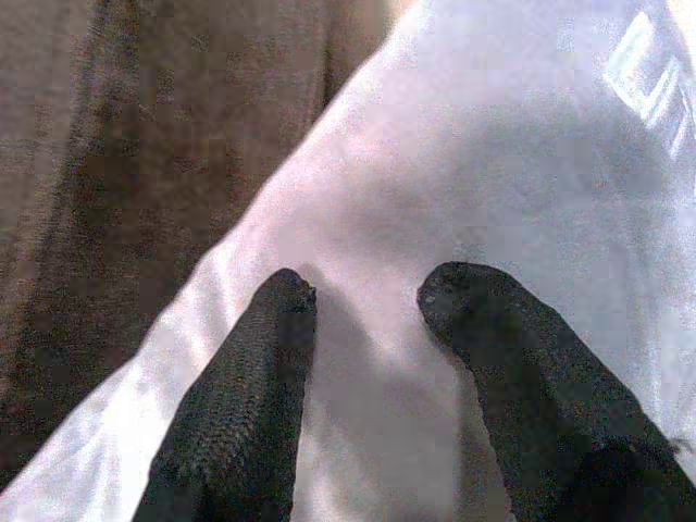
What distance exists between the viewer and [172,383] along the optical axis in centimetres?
12.2

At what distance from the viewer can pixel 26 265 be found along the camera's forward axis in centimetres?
12.4

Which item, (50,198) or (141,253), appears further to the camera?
(141,253)

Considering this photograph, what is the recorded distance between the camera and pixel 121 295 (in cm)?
14.7

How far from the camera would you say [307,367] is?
107mm

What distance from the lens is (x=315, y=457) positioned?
0.330ft

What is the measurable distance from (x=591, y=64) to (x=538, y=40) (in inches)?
0.62

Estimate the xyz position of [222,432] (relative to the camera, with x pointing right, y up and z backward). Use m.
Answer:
(-0.018, -0.023, -0.060)

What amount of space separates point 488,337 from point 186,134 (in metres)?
0.133

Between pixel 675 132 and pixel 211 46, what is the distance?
0.516 ft

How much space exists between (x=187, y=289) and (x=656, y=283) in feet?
0.418

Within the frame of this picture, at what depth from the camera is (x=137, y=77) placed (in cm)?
14.1

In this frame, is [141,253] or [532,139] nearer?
[532,139]

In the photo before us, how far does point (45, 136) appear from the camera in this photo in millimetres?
122

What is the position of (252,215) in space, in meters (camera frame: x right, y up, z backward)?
(-0.029, 0.014, -0.126)

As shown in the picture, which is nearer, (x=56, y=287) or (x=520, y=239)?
(x=520, y=239)

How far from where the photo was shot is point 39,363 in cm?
12.9

